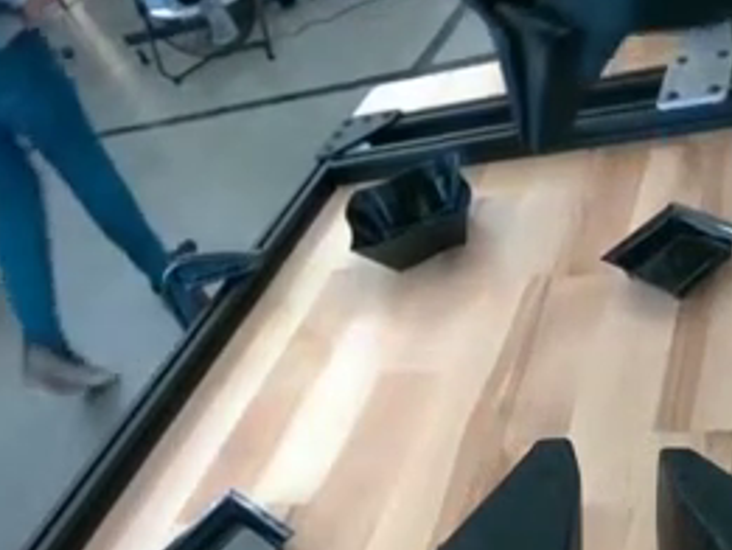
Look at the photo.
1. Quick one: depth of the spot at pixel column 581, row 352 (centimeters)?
48.8 centimeters.
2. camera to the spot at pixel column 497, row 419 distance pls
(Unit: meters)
0.477 meters.
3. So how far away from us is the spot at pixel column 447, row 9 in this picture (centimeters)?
370.6 centimeters.
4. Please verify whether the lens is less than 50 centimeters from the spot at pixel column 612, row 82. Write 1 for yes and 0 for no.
0
